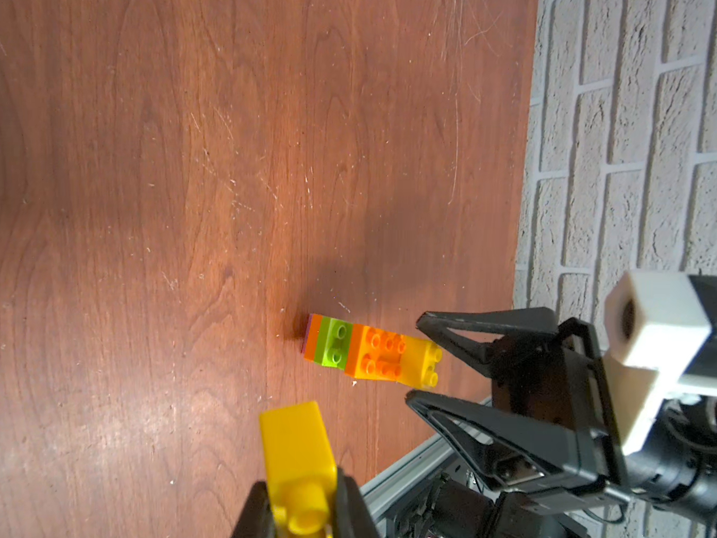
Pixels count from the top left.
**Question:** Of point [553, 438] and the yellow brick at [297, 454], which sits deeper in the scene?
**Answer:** point [553, 438]

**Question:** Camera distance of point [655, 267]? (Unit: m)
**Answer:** 0.577 metres

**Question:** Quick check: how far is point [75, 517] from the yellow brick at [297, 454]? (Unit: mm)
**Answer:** 178 millimetres

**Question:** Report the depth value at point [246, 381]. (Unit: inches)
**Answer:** 9.4 inches

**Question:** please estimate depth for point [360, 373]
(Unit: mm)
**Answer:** 236 millimetres

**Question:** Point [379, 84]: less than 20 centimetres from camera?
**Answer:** no

